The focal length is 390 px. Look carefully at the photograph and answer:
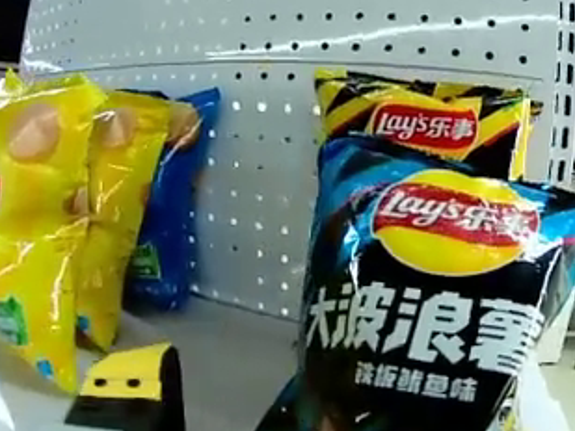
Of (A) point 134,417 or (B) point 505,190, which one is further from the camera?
(B) point 505,190

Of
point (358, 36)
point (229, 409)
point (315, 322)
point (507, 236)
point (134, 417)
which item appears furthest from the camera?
point (358, 36)

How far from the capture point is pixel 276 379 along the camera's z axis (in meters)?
0.244

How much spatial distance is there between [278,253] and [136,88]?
8.62 inches

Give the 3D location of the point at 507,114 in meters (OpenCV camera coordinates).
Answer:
(0.113, -0.053, 0.176)

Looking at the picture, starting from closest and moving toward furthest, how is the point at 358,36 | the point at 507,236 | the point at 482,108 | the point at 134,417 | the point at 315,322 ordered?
the point at 134,417, the point at 507,236, the point at 315,322, the point at 482,108, the point at 358,36

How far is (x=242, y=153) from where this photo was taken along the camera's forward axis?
0.329 meters

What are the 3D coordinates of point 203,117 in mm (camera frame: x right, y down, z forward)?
(-72, -77, 314)

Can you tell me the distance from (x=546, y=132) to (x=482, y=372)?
217 mm

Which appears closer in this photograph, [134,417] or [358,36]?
[134,417]

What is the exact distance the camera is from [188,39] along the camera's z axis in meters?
0.333

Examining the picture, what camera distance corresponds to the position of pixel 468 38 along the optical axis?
23.3 centimetres

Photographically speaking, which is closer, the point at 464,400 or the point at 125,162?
the point at 464,400

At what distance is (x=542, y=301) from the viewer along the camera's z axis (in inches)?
3.51

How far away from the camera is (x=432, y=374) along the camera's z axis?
0.083 m

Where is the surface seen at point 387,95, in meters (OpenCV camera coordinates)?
(0.051, -0.063, 0.193)

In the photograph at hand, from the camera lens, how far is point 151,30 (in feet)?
1.152

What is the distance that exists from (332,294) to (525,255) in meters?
0.060

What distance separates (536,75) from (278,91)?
0.648ft

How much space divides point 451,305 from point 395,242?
28 mm

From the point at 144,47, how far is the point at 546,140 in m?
0.375

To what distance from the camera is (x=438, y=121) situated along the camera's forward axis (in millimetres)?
178

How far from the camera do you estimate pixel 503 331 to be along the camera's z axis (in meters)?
0.083
